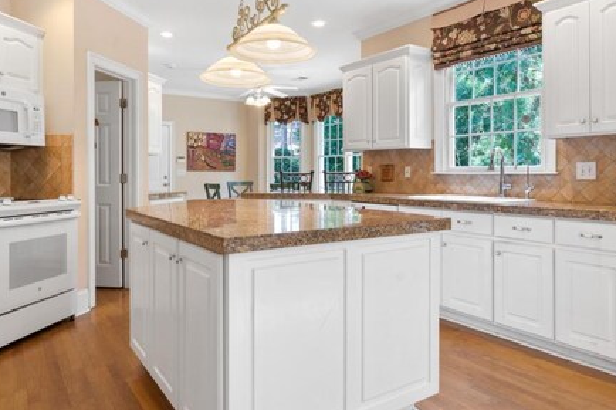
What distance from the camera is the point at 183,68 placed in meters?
6.81

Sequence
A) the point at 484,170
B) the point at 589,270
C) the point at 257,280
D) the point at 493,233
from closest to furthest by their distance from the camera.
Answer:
the point at 257,280
the point at 589,270
the point at 493,233
the point at 484,170

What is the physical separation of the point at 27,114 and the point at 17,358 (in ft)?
5.75

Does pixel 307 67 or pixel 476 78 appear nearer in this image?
pixel 476 78

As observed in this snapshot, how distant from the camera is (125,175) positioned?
15.0 feet

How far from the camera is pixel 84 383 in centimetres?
255

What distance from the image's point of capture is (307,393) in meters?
1.78

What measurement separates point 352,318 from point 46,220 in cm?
250

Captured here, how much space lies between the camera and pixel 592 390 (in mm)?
2429

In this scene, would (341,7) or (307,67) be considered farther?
(307,67)

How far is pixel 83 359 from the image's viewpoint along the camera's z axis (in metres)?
2.88

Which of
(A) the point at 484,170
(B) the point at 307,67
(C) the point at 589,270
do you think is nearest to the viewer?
(C) the point at 589,270

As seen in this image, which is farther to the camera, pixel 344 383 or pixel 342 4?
pixel 342 4

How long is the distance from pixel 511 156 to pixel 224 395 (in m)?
3.17

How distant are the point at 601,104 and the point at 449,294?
1.65 metres

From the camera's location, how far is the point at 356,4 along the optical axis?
428 cm

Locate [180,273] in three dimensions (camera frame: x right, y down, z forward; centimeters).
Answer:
(-52, 28, 188)

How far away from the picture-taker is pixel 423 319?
2103 millimetres

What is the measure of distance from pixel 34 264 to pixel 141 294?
1.26 meters

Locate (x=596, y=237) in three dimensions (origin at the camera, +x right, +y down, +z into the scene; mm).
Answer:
(1621, 178, 2550)

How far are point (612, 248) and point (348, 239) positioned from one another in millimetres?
1659

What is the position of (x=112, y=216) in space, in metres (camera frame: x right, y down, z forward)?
(-1.98, 0.11, 4.60)

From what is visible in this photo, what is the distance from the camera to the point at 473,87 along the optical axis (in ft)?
13.4
